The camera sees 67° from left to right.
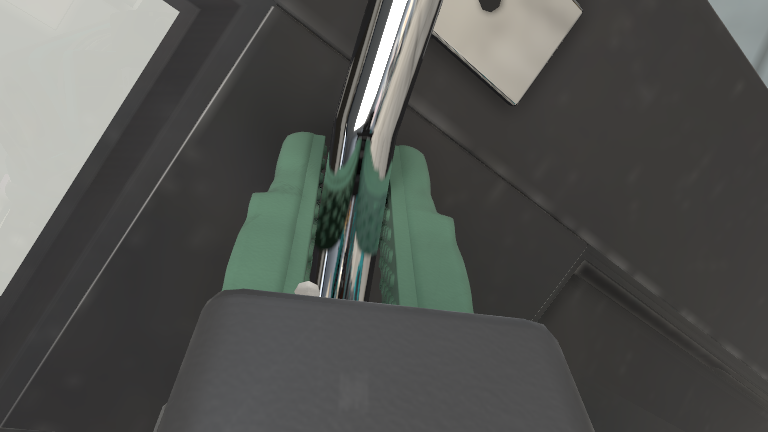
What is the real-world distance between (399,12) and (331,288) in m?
0.07

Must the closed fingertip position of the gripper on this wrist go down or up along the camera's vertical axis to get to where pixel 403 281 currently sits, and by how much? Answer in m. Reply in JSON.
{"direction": "down", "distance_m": 0.027}

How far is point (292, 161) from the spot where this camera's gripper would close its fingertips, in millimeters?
27

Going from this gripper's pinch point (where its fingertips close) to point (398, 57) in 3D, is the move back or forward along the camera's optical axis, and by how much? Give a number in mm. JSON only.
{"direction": "back", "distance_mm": 46}

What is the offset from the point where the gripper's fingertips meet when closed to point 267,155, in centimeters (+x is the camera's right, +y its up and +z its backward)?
(-2.8, 0.5, -1.9)

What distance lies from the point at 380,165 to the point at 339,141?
0.41 inches

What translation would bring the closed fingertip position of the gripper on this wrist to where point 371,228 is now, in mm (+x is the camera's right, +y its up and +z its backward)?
(6, -17, 30)

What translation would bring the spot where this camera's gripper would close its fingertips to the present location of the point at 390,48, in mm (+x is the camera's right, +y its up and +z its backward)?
(10, 20, 47)

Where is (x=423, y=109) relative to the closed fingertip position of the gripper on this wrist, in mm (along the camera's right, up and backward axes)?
(23, 22, -34)

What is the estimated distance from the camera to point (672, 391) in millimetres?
345

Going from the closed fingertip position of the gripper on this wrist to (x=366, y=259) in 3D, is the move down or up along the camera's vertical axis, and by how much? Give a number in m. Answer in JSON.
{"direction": "down", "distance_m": 0.025}

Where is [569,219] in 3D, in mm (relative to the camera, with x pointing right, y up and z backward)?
(79, -1, -249)

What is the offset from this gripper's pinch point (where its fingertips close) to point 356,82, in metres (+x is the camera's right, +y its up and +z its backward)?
(0.003, 0.014, 0.044)

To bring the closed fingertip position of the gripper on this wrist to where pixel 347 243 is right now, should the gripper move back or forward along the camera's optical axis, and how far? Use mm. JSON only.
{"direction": "back", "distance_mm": 31}

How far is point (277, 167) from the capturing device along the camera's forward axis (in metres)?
0.14

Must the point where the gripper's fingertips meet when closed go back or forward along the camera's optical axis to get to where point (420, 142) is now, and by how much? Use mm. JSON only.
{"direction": "forward", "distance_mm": 39}

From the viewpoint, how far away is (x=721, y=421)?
0.38 m

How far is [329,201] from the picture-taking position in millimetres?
135

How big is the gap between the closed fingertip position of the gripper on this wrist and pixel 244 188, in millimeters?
42
